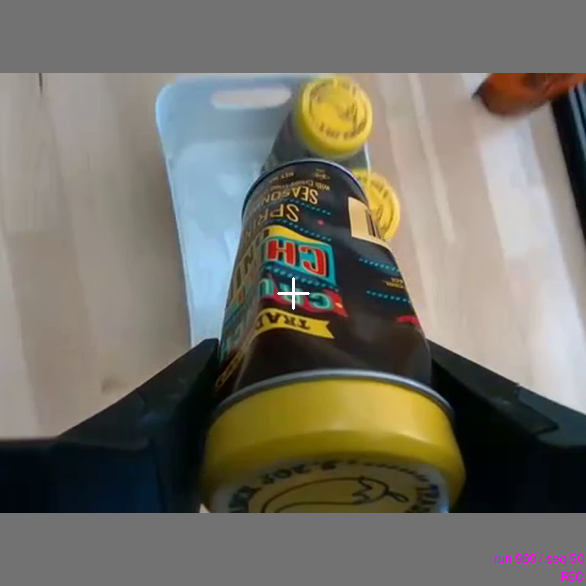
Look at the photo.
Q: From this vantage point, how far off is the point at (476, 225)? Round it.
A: 38 cm
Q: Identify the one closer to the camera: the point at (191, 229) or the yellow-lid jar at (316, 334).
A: the yellow-lid jar at (316, 334)
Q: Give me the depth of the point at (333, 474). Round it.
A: 6 cm
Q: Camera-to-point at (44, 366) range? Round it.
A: 28 cm
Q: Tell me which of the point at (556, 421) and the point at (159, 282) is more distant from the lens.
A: the point at (159, 282)
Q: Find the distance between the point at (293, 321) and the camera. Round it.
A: 7 cm
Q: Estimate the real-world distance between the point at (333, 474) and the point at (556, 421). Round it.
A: 4 cm
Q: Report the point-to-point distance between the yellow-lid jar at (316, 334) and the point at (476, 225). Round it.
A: 36 cm
